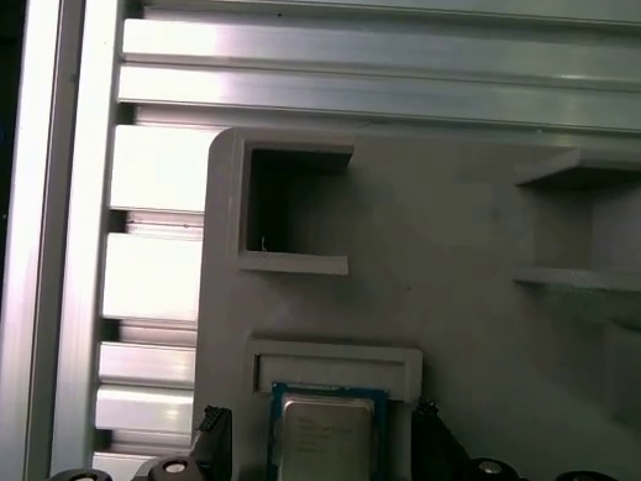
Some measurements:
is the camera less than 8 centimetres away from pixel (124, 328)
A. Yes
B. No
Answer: B.
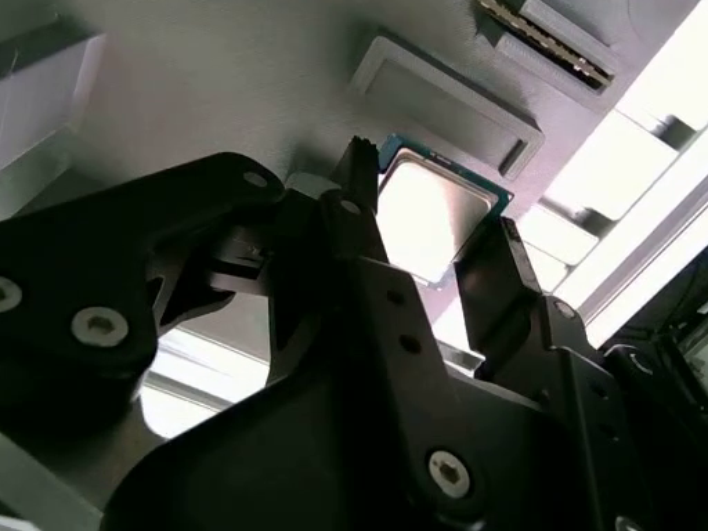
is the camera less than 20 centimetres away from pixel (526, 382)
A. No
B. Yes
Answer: B.
